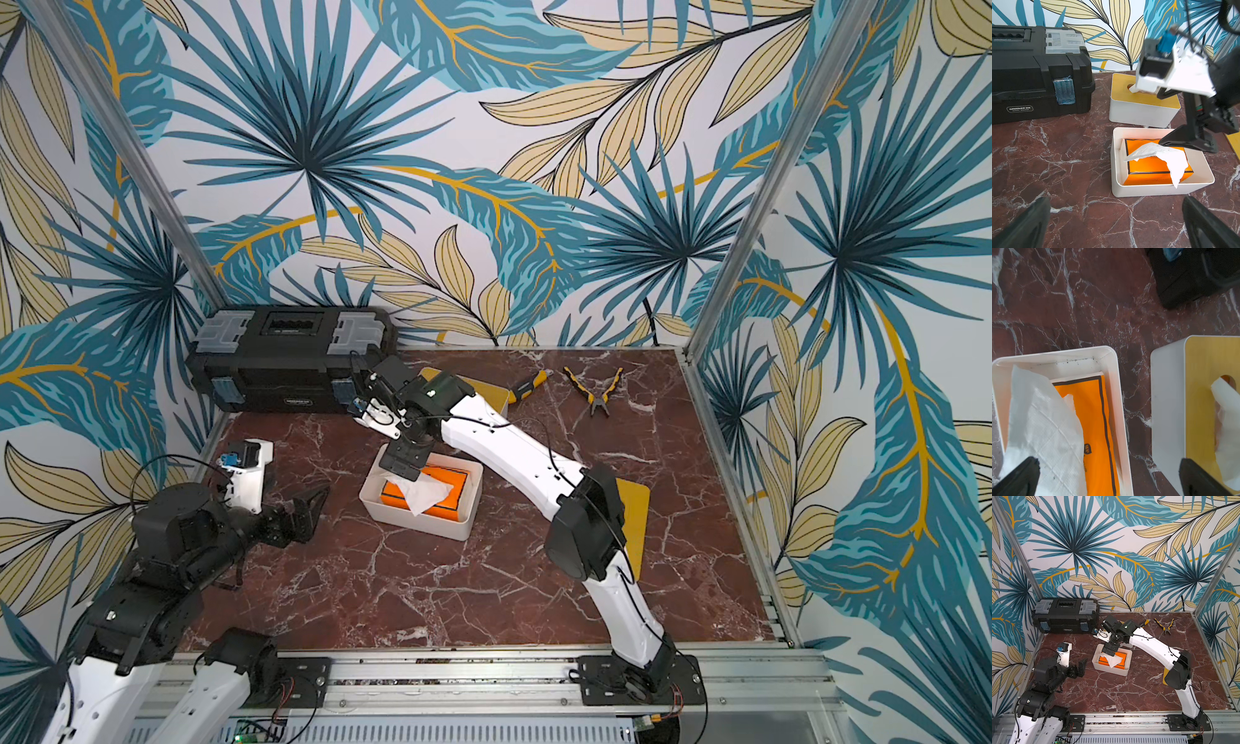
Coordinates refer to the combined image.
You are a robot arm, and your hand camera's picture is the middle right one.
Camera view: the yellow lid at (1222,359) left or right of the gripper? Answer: Right.
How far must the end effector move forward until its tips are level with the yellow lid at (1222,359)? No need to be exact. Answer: 13 cm.
